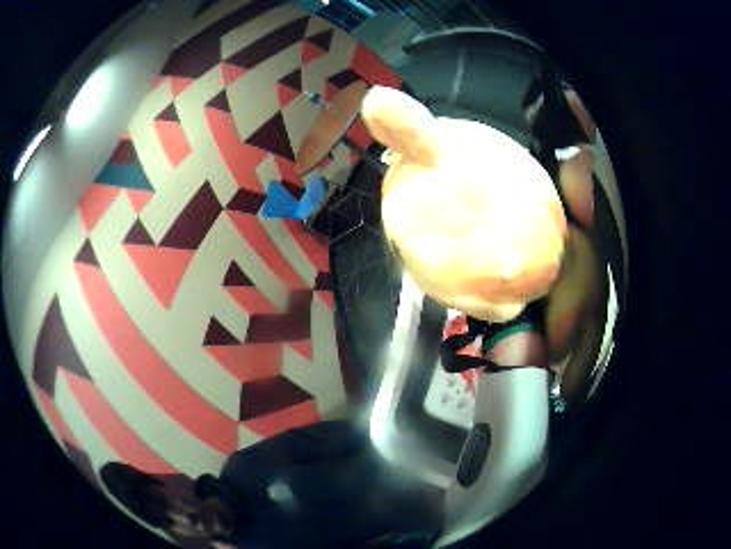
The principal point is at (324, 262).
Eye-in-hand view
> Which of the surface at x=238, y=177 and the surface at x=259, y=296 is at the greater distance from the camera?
surface at x=238, y=177
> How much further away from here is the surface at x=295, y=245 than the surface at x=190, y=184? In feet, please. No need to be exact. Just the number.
2
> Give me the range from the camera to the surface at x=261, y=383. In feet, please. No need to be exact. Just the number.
3
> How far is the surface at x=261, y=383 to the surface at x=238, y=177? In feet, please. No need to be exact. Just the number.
6
